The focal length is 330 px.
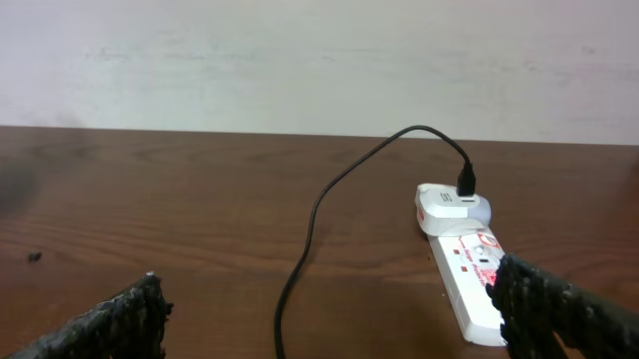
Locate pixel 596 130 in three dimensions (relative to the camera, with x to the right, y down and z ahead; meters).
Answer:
(0.492, -0.087, 0.580)

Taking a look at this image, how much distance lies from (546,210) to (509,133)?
22.6 cm

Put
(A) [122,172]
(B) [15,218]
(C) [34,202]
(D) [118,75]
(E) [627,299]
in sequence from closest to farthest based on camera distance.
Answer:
(E) [627,299]
(B) [15,218]
(C) [34,202]
(A) [122,172]
(D) [118,75]

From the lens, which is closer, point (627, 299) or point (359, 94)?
point (627, 299)

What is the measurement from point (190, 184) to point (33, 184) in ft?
0.74

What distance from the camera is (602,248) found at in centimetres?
35.5

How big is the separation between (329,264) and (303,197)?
0.410ft

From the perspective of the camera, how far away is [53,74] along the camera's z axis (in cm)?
60.1

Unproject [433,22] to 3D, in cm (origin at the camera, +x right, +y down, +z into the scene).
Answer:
(18.0, -24.7, 51.5)

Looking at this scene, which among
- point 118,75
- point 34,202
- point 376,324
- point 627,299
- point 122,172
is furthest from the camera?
point 118,75

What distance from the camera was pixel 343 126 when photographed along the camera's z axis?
60.9 centimetres

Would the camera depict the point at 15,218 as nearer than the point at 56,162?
Yes

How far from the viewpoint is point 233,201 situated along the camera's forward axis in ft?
1.42

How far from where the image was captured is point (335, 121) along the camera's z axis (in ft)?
1.99

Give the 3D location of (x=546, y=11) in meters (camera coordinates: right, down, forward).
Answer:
(0.346, -0.256, 0.497)

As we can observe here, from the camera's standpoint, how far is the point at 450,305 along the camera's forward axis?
0.29 meters

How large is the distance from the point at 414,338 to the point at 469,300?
5.3 cm

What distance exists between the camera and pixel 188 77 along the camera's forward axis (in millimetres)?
585

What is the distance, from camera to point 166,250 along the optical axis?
350mm

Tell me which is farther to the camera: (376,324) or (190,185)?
(190,185)

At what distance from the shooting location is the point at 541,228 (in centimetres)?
38.3

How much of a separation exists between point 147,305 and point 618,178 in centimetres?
62.9

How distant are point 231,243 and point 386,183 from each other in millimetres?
231
